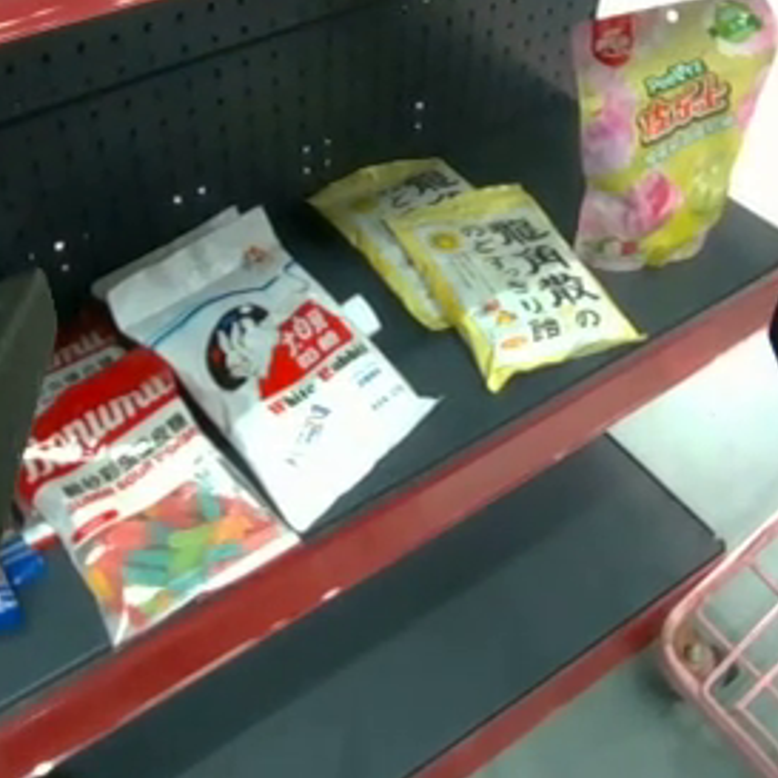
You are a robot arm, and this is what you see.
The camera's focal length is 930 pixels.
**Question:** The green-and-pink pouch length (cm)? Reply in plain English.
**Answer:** Around 19.9 centimetres, longest side.

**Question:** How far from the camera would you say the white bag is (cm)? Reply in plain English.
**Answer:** Roughly 63.1 centimetres.

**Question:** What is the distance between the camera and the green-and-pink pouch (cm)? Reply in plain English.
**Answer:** Somewhere near 68.9 centimetres.

